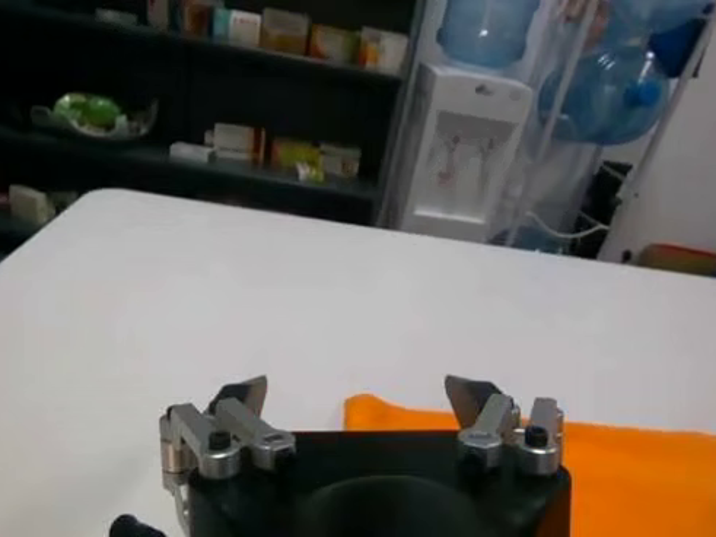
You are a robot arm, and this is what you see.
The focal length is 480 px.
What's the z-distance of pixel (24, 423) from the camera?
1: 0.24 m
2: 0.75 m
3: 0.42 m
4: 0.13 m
1
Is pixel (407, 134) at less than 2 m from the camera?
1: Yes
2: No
1
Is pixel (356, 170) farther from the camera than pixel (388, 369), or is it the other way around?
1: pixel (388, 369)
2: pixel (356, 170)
2
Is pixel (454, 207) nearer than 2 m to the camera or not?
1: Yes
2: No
1
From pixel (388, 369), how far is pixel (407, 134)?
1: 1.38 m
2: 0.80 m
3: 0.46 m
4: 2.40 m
1
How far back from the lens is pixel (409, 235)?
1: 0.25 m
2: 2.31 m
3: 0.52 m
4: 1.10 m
3
